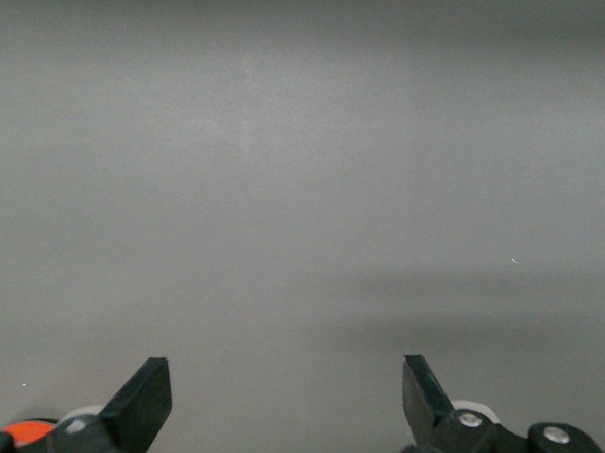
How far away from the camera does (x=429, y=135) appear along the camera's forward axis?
1.664ft

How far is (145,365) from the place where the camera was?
146mm

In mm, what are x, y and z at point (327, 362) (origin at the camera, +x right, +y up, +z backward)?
(35, -190, -553)

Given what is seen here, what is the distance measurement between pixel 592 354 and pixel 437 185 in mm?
311

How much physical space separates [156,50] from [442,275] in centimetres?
48.1

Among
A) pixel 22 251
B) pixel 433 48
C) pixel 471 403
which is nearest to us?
pixel 433 48

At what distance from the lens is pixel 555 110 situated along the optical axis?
0.490m

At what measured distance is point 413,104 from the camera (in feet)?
1.657

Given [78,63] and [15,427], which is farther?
[15,427]

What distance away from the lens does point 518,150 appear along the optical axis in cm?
49.9

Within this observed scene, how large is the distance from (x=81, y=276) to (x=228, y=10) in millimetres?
417

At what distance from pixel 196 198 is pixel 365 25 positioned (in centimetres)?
31.4

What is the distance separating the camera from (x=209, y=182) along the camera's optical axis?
54.0 cm

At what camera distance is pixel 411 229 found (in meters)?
0.522

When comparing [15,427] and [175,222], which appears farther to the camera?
[15,427]

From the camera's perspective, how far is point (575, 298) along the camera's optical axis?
1.681 ft

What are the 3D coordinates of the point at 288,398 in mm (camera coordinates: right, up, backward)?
(-20, -245, -564)

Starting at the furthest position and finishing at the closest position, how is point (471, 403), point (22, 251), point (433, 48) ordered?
point (22, 251)
point (471, 403)
point (433, 48)

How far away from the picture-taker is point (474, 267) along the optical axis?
52.0 cm

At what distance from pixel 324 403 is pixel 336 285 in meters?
0.173

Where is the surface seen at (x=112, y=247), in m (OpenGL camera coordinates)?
(-0.266, -0.029, -0.564)

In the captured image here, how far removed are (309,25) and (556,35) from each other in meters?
0.305

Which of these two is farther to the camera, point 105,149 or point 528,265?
point 105,149
